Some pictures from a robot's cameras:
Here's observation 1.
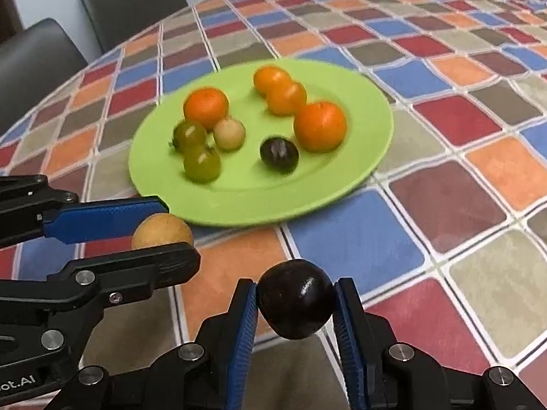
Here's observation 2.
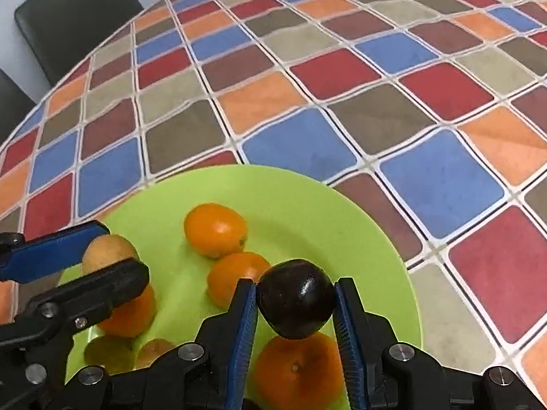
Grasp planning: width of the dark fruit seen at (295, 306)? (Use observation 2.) 2.7 cm
